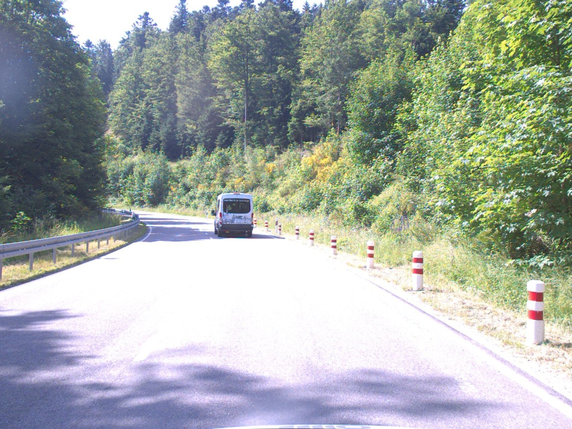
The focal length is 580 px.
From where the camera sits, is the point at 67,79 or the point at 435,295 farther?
the point at 67,79

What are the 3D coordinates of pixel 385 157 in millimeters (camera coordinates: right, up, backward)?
(6602, 3571, -37967)

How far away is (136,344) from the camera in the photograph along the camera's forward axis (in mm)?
6804

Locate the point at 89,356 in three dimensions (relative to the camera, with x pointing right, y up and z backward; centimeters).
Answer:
(-210, -144, -619)

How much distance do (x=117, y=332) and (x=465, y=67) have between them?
8443 millimetres

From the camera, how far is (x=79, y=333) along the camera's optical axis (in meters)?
7.40

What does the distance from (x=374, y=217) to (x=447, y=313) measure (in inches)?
838

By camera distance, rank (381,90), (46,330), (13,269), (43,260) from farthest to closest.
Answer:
(381,90), (43,260), (13,269), (46,330)

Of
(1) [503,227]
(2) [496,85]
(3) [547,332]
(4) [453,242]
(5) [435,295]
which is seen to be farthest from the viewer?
(4) [453,242]

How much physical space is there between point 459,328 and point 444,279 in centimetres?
670

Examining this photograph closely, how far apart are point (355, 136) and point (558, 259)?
30.8 metres

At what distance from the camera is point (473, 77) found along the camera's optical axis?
11811 mm

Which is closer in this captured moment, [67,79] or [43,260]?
[43,260]

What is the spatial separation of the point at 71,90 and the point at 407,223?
3205 centimetres

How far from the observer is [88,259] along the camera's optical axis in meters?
18.9

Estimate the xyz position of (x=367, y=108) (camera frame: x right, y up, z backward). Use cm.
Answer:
(576, 718, -4073)

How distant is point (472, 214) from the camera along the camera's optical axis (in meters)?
13.0

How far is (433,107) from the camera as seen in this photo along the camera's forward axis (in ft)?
91.5

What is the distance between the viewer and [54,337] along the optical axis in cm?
727

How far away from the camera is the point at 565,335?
7.22m

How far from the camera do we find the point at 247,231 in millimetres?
32608

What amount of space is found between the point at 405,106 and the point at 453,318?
2976 centimetres

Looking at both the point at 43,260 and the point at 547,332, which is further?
the point at 43,260
